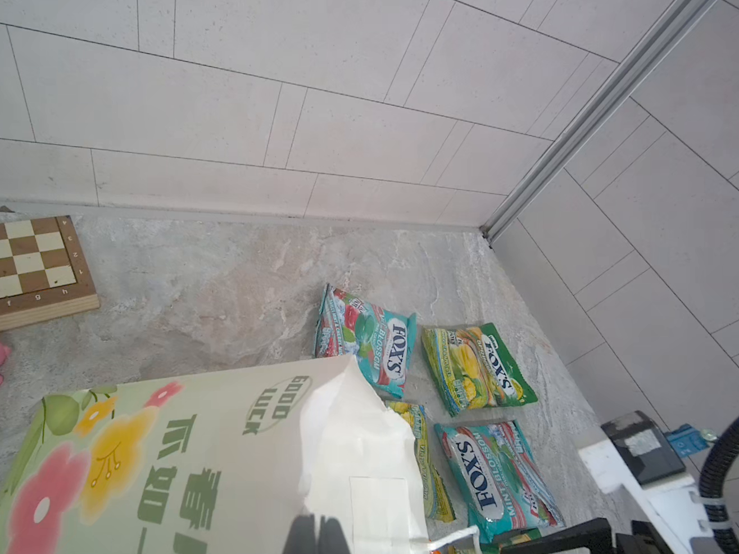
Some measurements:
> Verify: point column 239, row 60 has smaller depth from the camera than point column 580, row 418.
Yes
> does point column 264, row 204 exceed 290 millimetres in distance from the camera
Yes
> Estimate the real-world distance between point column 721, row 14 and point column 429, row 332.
~613 millimetres
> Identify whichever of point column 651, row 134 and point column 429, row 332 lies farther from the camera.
Point column 651, row 134
